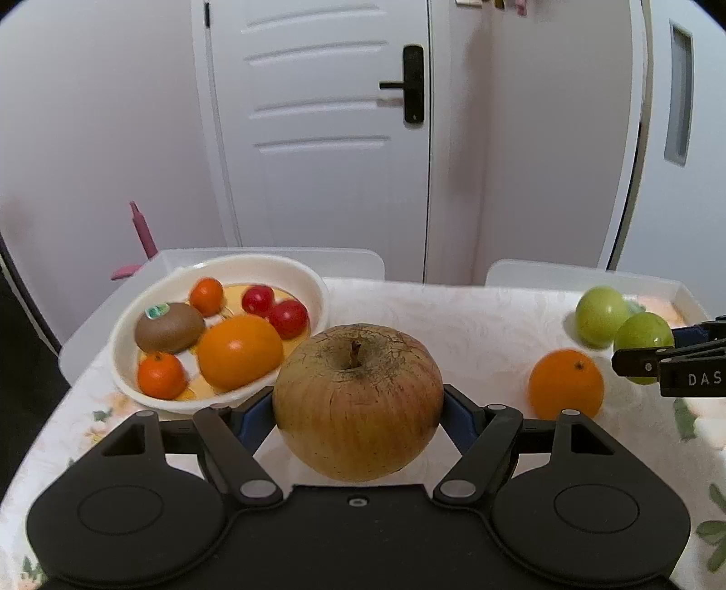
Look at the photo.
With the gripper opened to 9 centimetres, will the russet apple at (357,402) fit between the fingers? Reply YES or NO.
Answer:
YES
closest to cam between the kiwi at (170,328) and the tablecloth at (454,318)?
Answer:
The kiwi
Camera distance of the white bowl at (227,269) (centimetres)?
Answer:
34.0 centimetres
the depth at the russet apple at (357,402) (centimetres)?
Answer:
11.1 centimetres
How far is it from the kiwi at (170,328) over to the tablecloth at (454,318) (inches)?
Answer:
9.7 inches
